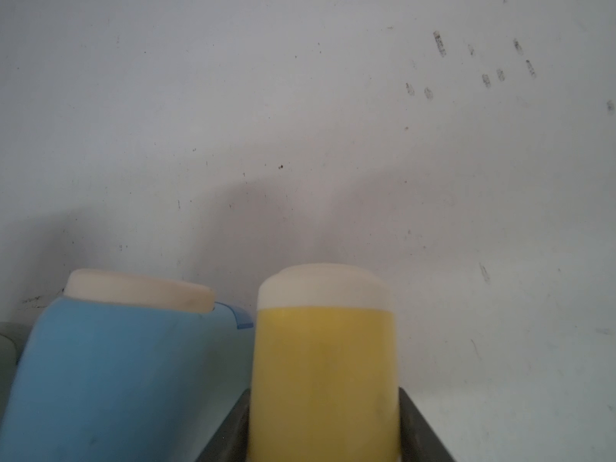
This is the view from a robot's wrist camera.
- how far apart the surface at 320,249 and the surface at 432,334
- Taking depth into account, the surface at 320,249 and the surface at 432,334 are 8.0 centimetres apart.
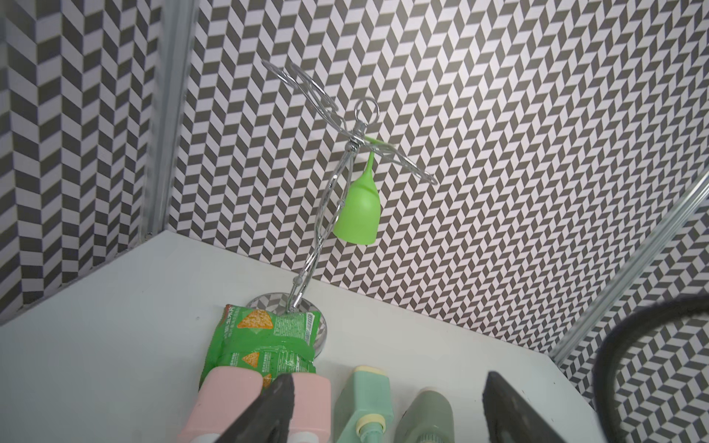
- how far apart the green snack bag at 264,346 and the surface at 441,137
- Taking depth into account, the green snack bag at 264,346 and the surface at 441,137 are 46.8 centimetres apart.
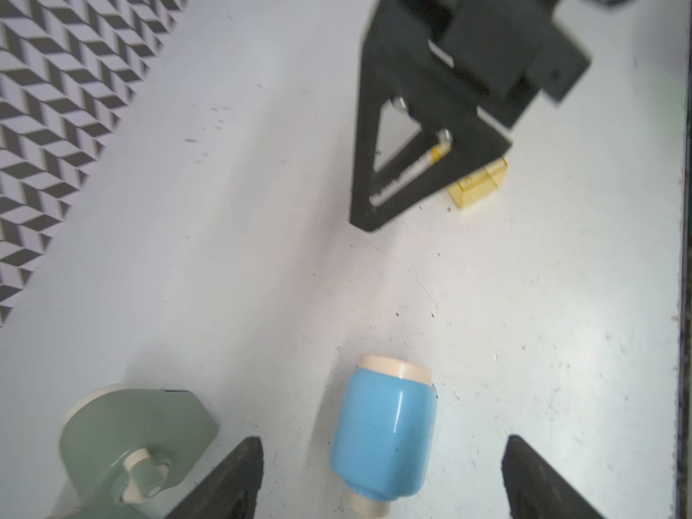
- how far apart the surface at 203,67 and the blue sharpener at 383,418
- Taking depth into account, the surface at 203,67 and the blue sharpener at 383,418 are 54.8 centimetres apart.
